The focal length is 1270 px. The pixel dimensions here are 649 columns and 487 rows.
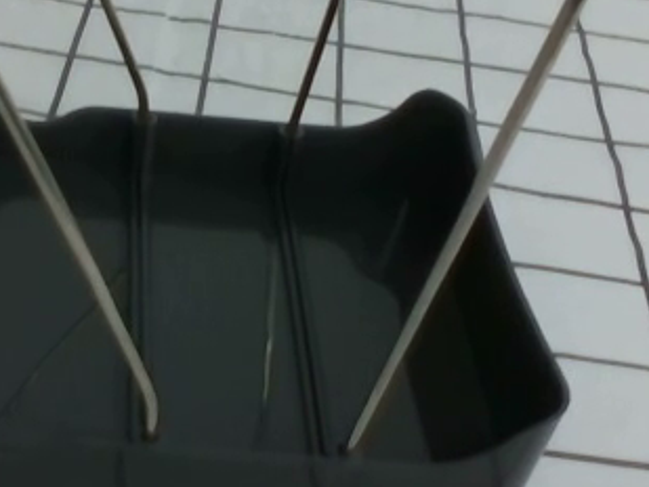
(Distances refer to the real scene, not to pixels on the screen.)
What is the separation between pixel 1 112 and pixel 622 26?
0.953 ft

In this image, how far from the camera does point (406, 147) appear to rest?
1.439ft

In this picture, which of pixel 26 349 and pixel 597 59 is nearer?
pixel 26 349

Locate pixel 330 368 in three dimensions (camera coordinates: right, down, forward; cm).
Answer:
(0.2, 3.8, 38.5)

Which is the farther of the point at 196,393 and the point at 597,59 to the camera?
the point at 597,59

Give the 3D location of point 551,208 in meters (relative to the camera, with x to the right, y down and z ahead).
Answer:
(0.081, -0.012, 0.472)

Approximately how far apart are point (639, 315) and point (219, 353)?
5.76 inches

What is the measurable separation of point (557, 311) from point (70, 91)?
0.190 metres

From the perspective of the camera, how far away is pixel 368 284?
41.8 centimetres

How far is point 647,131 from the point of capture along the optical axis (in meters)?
0.525

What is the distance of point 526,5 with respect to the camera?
583mm

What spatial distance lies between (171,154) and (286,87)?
0.279 feet

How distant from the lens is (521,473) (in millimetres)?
347

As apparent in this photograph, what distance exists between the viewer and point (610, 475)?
0.378 m

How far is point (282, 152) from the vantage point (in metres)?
0.433

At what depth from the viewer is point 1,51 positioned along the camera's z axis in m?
0.475

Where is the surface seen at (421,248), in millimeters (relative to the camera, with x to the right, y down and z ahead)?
(32, 2, 430)

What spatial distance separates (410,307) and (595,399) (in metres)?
0.063

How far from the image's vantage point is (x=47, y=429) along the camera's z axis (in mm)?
345

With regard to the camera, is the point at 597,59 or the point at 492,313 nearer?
the point at 492,313

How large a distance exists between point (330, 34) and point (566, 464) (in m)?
0.229
